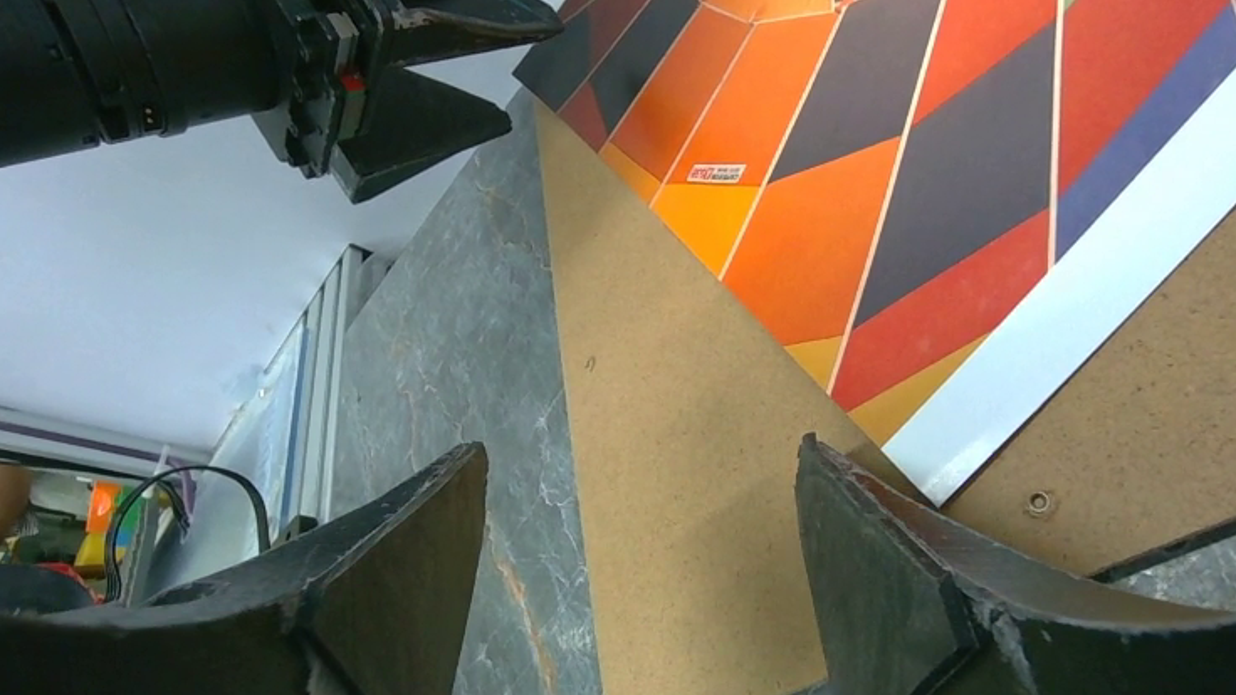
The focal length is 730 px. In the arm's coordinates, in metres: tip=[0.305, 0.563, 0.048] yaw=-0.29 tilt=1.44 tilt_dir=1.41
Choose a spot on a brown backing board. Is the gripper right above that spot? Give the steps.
Brown backing board: pixel (1203, 422)
Where the gripper would land: (743, 496)
Offset right in the image ≈ 0.089 m
Offset up in the image ≈ -0.011 m (measured parallel to the ground, though from here the point appears above the landing spot)
Image right, in the arm's axes = (cos(yaw), sin(yaw)) = (cos(-0.29), sin(-0.29)) = (0.958, -0.286)
Image up, in the arm's axes = (-sin(yaw), cos(yaw)) = (0.286, 0.958)
Move = offset right * image right + offset up * image up = 0.089 * (0.958, -0.286) + (-0.011) * (0.286, 0.958) = (0.082, -0.036) m
Goal = tip + move = (0.305, 0.563) + (0.082, -0.036) = (0.387, 0.527) m
Length of the move = sqrt(0.082^2 + (-0.036)^2) = 0.090 m
Lined up (within 0.02 m)? 0.090 >= 0.02, so no
